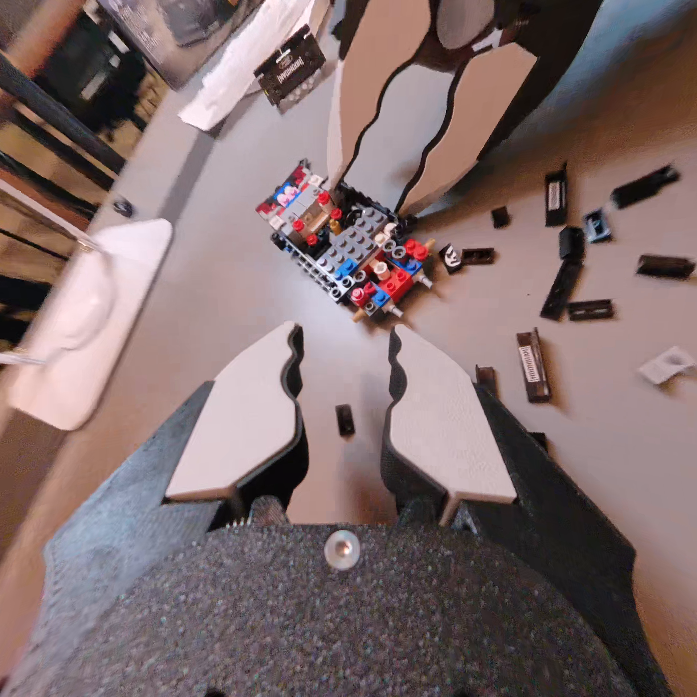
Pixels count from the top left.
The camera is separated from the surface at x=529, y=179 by 166mm.
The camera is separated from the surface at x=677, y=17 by 160mm.
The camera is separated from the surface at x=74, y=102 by 1418mm.
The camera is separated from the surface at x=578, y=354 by 131mm.
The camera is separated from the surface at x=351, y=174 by 228mm.
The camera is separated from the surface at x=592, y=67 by 171mm.
